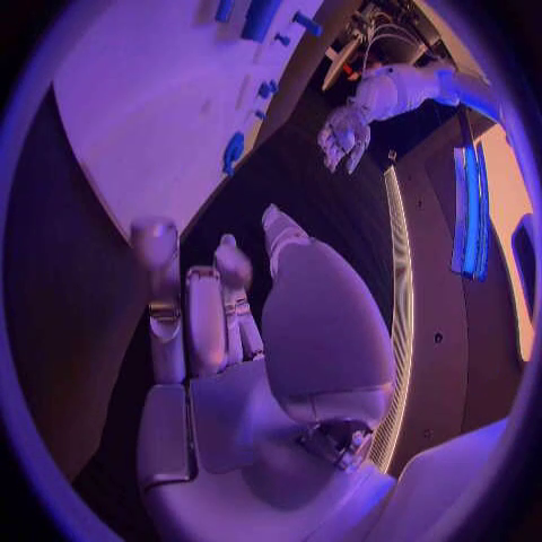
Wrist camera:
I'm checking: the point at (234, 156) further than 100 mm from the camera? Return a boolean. true
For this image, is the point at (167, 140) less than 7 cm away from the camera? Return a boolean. false
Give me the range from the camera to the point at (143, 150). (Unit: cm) I'd estimate 9.4 cm.
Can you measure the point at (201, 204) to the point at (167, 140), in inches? Just about 8.0 in.
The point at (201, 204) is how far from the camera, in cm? I'd say 31.3 cm.
